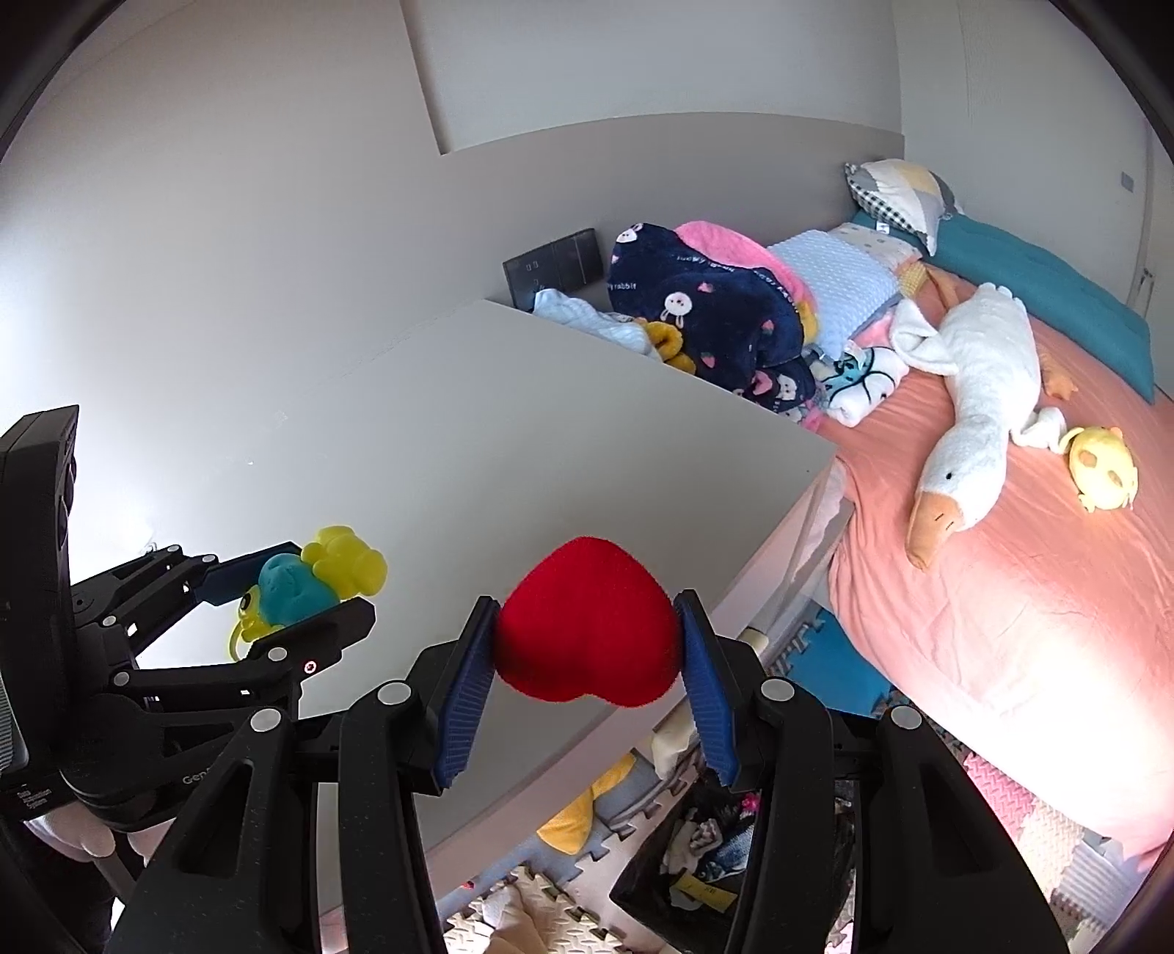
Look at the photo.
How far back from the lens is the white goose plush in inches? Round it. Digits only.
22
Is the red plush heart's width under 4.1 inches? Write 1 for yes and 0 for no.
1
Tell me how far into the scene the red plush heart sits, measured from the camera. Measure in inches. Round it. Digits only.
4
